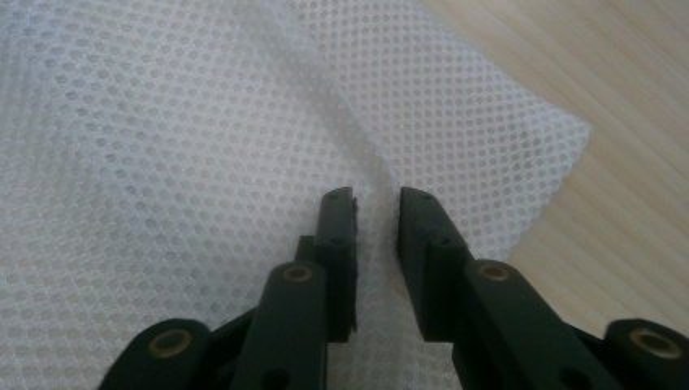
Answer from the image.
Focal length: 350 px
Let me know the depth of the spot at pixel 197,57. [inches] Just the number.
4.0

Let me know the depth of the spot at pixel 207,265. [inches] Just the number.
3.6

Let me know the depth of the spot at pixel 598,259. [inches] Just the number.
5.4

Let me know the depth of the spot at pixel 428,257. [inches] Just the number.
2.9

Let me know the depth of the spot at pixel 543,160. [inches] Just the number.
4.4

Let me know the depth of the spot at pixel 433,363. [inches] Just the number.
3.6

